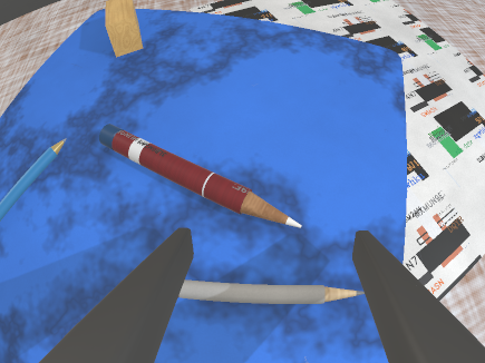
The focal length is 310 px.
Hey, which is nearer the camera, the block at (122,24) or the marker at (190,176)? marker
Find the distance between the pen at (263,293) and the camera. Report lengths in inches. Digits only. 4.9
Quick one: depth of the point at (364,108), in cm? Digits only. 18.4
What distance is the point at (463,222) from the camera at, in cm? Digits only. 14.2
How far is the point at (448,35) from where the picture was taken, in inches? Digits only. 9.3
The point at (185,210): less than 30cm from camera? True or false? True.
